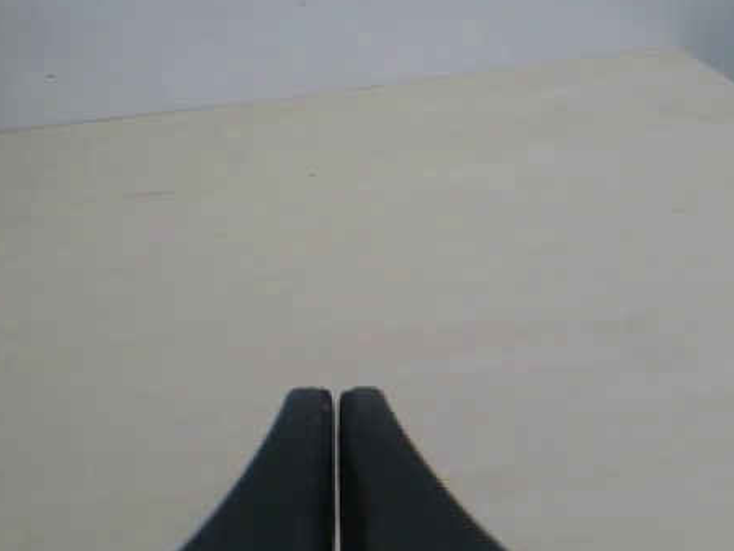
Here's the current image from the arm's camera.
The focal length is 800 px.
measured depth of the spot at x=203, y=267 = 47.6 cm
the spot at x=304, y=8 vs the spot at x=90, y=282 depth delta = 16.5 cm
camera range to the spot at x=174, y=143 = 61.8 cm
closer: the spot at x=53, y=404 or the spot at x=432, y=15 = the spot at x=53, y=404
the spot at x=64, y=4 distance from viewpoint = 60.0 cm
